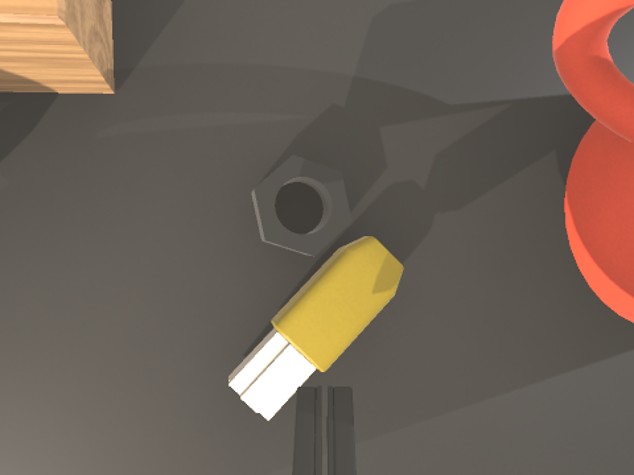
Input: Tell me the distance between the camera and the nut at x=322, y=186. Give it in m. Answer in a sentence.
Output: The camera is 0.118 m from the nut at x=322, y=186.
Input: What depth does the camera see the plug at x=317, y=323 at? Give it in m. Answer in a sentence.
Output: That's 0.113 m.
Input: From this vantage point, how far off is the point at x=163, y=78? Give it in m. Tell me briefly.
Output: About 0.121 m from the camera.
Input: Given 0.2 m, is the point at x=122, y=203 nearer the camera than that?
Output: yes
Input: distance camera the point at x=462, y=112
Give it in m. Answer in a sentence.
Output: I'd estimate 0.133 m.
Input: What's the range from the camera to the point at x=124, y=168? Give it in m. Tell me briefly.
Output: Looks like 0.119 m.
